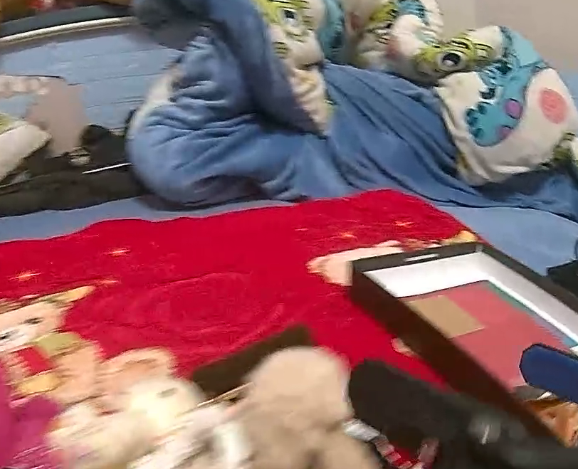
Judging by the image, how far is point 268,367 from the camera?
0.679 feet

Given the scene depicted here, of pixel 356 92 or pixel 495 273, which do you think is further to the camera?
pixel 356 92

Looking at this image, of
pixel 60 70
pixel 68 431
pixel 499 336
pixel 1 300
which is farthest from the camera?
pixel 60 70

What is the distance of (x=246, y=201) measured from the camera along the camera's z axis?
2.818ft

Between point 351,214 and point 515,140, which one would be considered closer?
point 351,214

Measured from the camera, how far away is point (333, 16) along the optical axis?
97.4 cm

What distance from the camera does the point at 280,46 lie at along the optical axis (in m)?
0.789

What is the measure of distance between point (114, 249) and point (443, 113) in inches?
30.69

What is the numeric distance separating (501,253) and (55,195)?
2.806ft

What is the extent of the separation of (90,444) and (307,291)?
330 mm

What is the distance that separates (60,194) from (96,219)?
0.166 meters

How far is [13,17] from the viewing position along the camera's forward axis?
3.250 feet

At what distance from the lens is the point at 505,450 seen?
0.220ft

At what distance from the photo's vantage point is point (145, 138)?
0.826 meters

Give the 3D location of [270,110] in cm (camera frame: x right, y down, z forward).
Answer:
(-3.1, -25.7, 87.5)

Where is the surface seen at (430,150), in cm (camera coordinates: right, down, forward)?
(32.1, -20.2, 94.9)

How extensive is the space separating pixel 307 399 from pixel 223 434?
47 mm

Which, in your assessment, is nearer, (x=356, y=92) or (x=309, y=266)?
(x=309, y=266)

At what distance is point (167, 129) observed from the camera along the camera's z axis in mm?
823

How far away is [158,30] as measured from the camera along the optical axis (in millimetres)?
893

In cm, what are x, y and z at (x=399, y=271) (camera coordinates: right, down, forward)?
(12.5, 3.7, 48.0)

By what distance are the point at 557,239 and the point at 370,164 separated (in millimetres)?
411

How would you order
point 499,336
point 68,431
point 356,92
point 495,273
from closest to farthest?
point 68,431, point 499,336, point 495,273, point 356,92
